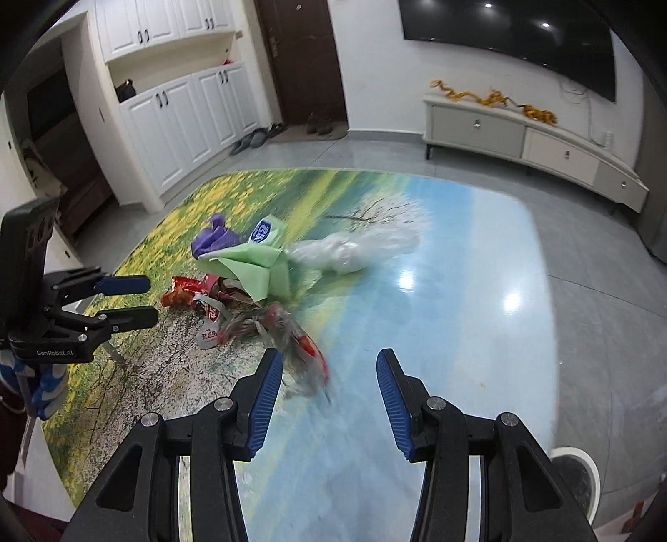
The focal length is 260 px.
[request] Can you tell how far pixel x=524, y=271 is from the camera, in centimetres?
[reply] 20
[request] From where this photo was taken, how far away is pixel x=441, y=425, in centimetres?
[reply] 7
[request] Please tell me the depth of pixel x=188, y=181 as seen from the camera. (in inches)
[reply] 69
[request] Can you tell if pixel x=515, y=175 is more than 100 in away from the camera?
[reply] No.
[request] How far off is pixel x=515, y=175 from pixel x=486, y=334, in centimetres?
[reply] 169
